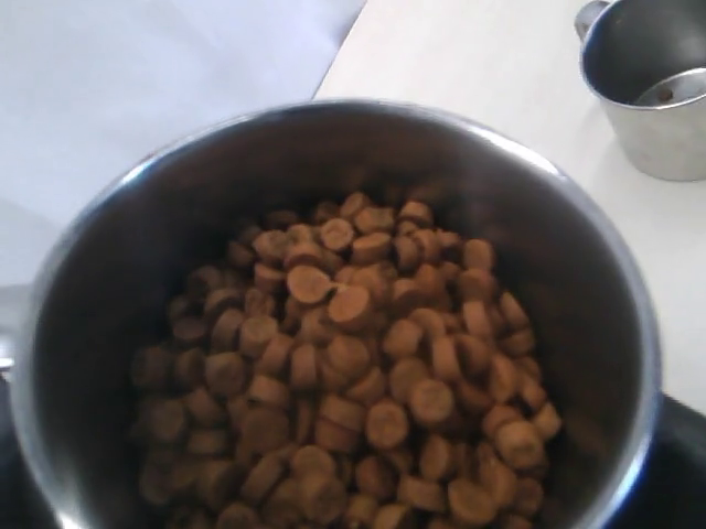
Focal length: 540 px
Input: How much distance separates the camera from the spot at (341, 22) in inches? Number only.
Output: 22.1
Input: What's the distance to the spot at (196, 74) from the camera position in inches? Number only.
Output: 18.8
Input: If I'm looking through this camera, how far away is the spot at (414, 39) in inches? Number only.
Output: 20.2
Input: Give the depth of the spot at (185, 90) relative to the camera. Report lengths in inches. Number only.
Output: 18.7
